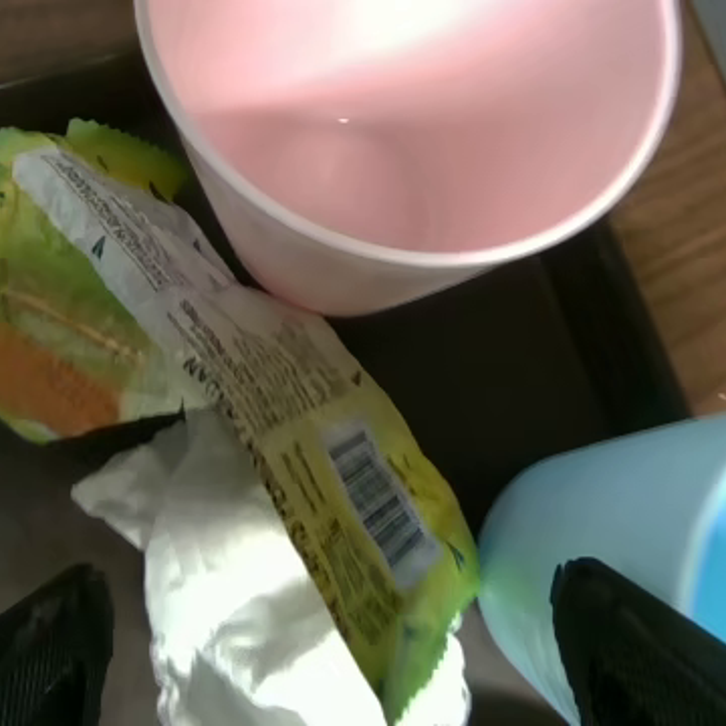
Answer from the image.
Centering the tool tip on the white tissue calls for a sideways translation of 1.6 centimetres left.
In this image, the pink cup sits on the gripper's right.
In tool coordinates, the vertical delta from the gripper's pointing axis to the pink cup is 3.9 centimetres up.
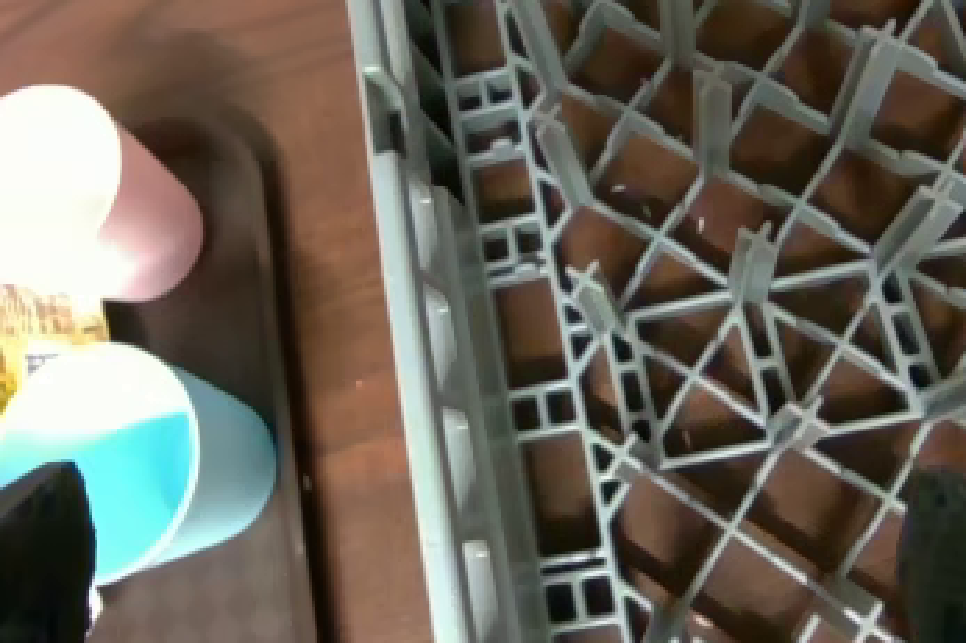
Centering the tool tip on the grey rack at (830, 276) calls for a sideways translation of 11.6 centimetres right.
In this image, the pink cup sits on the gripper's left.
